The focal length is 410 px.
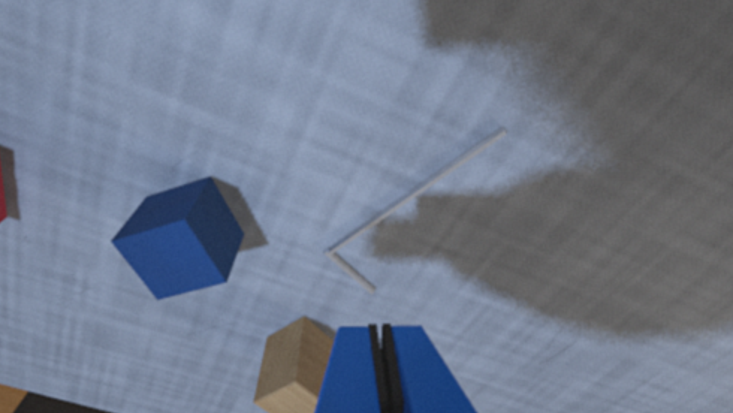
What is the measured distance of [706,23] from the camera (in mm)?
132

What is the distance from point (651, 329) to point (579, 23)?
15.4 cm

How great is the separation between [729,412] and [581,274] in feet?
0.480

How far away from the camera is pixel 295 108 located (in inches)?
5.54

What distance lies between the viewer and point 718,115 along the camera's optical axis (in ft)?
0.490

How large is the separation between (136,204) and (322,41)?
10.0 cm

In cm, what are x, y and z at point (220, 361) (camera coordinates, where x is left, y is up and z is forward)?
(7.9, -8.2, 21.5)

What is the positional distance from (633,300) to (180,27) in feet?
0.709

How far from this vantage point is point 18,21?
120 mm

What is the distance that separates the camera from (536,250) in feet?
0.589

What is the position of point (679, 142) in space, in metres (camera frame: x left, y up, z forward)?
(-0.109, 0.023, 0.154)

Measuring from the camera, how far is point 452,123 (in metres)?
0.146

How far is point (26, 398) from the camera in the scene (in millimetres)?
472

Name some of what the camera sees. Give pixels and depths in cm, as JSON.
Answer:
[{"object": "hex key", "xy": [403, 202], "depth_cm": 16.1}, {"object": "block", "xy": [181, 240], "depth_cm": 13.4}]

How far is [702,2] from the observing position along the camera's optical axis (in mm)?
129
